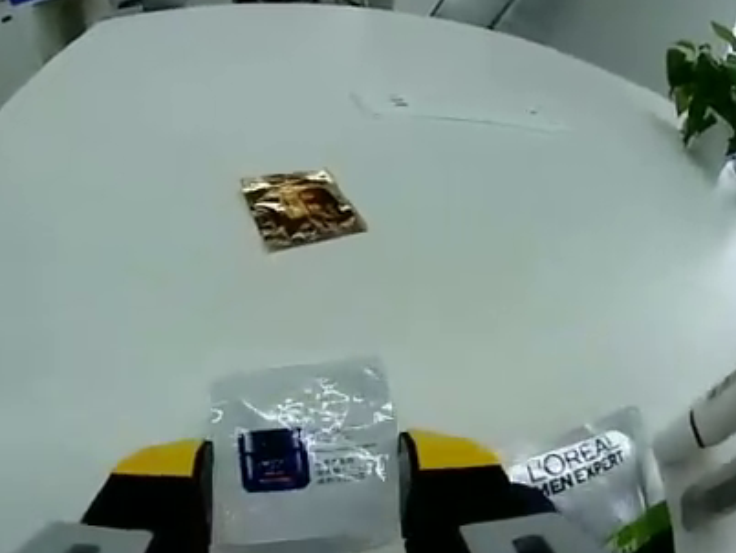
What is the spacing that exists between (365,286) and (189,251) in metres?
0.101

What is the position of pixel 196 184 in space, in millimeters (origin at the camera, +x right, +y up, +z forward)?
(-116, 63, 240)

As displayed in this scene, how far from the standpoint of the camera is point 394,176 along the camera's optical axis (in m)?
0.282

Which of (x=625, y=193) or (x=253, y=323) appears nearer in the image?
(x=253, y=323)

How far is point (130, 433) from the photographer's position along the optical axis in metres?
0.131

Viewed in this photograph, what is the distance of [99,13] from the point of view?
171.7cm

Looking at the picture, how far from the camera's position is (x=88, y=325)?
0.157 meters

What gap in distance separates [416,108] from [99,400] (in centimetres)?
37.4

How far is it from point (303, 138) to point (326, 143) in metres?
0.020

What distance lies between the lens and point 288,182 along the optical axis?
0.257 metres

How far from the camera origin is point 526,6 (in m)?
2.447

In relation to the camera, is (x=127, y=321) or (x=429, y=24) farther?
(x=429, y=24)

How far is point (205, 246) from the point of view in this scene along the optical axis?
20.6cm

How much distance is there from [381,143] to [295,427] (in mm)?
259

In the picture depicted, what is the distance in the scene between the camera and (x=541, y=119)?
43.8 centimetres

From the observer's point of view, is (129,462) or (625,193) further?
(625,193)

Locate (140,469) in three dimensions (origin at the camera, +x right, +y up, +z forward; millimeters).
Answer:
(-54, -49, 74)

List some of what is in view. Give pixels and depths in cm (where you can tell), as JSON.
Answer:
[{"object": "white table", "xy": [110, 244], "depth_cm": 19.2}, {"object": "potted plant", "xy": [724, 97]}, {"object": "gold sachet", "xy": [303, 209], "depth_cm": 23.9}, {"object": "blue label", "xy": [275, 460], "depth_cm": 10.2}]
